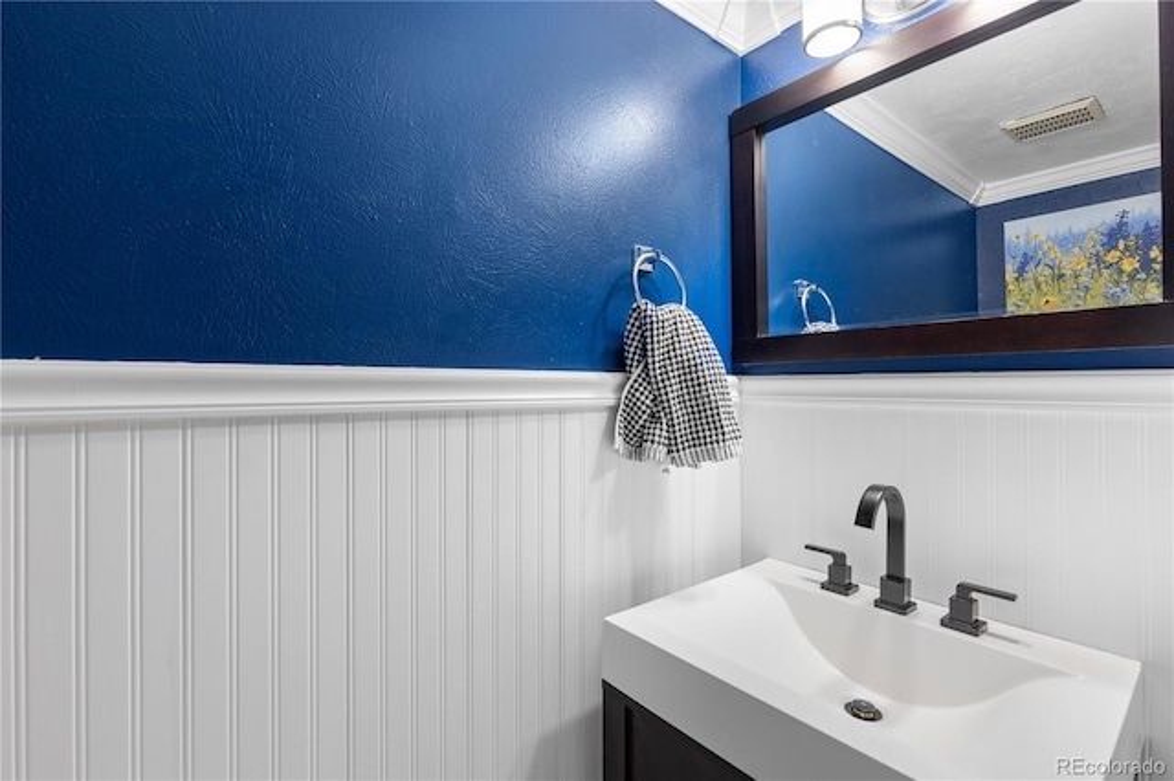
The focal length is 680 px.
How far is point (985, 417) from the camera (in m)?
1.243
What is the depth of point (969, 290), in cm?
126.3
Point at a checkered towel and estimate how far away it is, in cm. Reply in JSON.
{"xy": [674, 391], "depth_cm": 134.5}
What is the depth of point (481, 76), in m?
1.208
